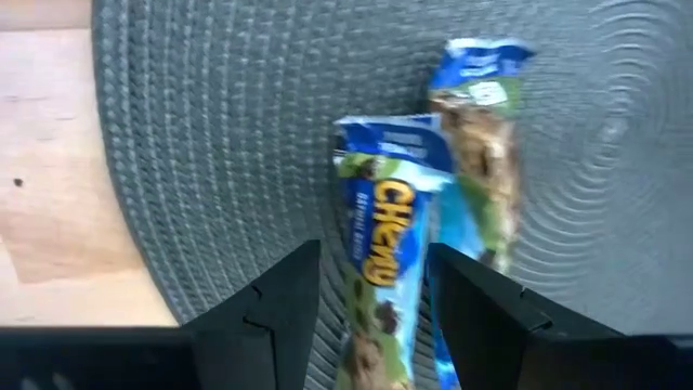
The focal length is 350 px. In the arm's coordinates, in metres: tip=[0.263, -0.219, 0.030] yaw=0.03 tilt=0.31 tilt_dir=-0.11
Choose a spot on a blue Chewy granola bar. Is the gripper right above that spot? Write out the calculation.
Blue Chewy granola bar: pixel (381, 270)
Spot straight below the gripper: (381, 259)
Error right in the picture: about -0.001 m
Error up in the picture: about -0.002 m
Picture right, in the arm's axes = (cos(yaw), sin(yaw)) = (cos(0.03), sin(0.03)) = (1.000, 0.030)
Picture up, in the arm's axes = (-sin(yaw), cos(yaw)) = (-0.030, 1.000)
Move = error right * picture right + error up * picture up = -0.001 * (1.000, 0.030) + (-0.002) * (-0.030, 1.000) = (-0.001, -0.002) m
New position = tip + move = (0.263, -0.219) + (-0.001, -0.002) = (0.262, -0.221) m
Distance to move = sqrt((-0.001)^2 + (-0.002)^2) = 0.002 m
Lined up (within 0.02 m)? 0.002 < 0.02, so yes
